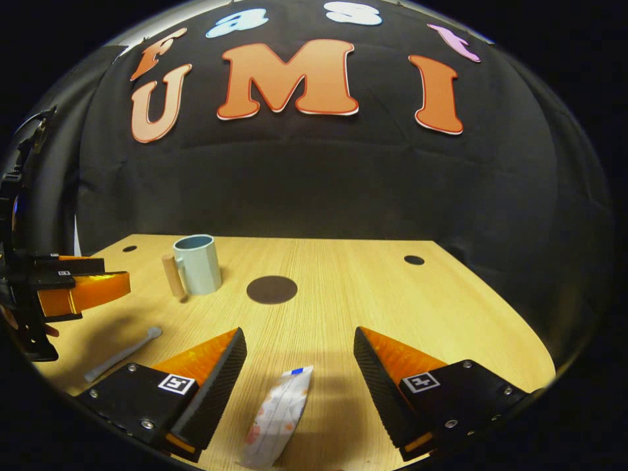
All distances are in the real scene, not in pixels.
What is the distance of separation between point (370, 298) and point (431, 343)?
0.136m

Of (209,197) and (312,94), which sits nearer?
(312,94)

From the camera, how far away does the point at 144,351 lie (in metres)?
0.170

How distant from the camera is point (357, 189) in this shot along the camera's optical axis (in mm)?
515

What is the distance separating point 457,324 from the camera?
24.3 cm

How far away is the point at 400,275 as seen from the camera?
15.63 inches

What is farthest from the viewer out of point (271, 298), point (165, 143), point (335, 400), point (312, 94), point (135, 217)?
point (135, 217)

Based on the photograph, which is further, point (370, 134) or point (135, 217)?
point (135, 217)

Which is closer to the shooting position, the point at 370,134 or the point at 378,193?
the point at 370,134

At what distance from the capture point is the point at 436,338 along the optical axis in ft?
0.736

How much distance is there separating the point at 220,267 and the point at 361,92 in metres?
0.563

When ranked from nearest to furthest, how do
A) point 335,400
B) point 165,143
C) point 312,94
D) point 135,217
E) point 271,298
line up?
point 335,400
point 271,298
point 312,94
point 165,143
point 135,217

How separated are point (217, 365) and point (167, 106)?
0.737 metres

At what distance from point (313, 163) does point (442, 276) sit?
0.415 meters

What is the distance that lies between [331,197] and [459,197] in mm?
371

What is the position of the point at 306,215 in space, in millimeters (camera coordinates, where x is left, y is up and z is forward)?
(19, 60, 560)

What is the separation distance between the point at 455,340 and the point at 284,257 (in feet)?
1.264

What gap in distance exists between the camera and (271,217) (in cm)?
56.8

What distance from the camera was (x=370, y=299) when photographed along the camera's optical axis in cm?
32.4

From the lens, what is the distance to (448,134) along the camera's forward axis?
0.409 metres

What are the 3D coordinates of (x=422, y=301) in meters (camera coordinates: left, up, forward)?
(-0.186, -0.124, 0.310)

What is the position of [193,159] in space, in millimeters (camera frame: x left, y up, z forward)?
(336, 249, 494)

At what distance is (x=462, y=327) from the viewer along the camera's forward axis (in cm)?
23.4
